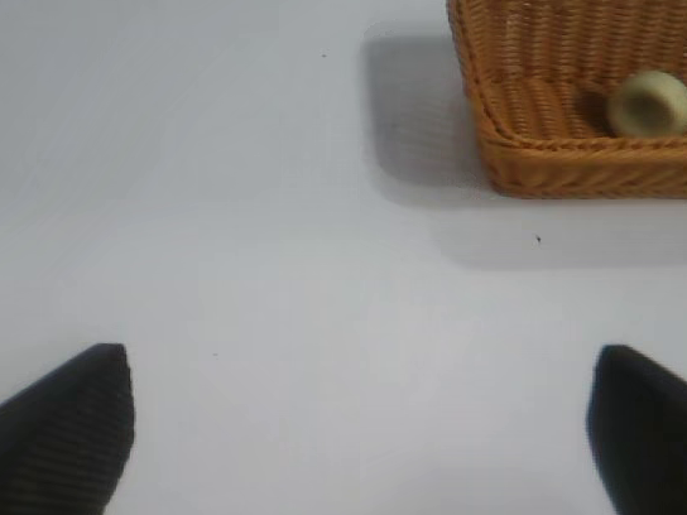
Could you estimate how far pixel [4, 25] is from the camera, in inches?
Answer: 21.6
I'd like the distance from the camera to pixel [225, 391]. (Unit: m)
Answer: 0.365
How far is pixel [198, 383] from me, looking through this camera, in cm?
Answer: 36.8
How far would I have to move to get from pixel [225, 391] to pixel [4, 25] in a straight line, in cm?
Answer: 38.7
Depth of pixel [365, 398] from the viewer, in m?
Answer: 0.361
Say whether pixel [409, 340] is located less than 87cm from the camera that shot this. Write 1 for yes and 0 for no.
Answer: 1
